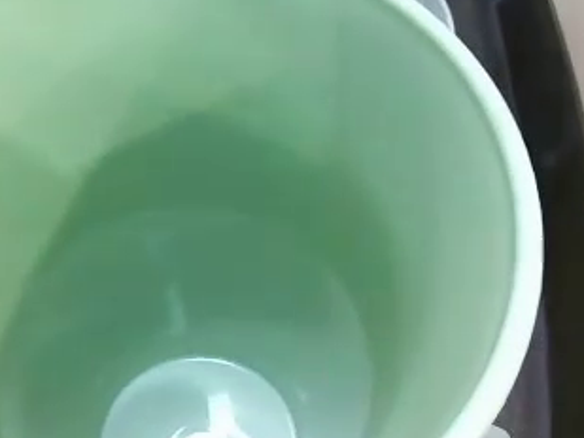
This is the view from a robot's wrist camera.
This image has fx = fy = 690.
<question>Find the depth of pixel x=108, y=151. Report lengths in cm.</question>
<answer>13.6</answer>
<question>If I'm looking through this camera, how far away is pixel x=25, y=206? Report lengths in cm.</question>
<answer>13.0</answer>
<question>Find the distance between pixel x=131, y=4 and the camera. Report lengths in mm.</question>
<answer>116</answer>
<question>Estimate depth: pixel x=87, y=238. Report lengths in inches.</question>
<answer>5.8</answer>
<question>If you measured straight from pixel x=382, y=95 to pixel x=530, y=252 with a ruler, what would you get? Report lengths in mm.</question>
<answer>43</answer>
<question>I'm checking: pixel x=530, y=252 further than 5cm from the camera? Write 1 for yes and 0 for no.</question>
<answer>1</answer>
